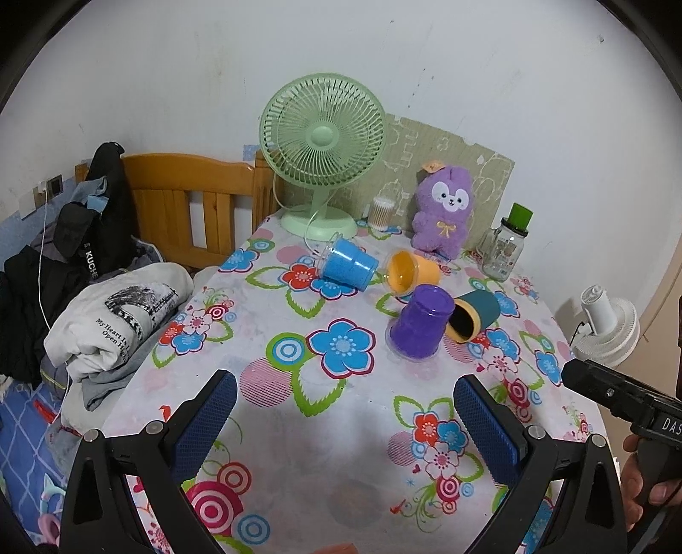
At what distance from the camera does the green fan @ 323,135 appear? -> ~14.1 inches
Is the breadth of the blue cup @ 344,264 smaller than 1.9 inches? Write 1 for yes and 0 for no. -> 0
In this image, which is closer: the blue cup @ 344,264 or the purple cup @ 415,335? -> the purple cup
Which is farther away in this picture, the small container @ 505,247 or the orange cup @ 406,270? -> the small container
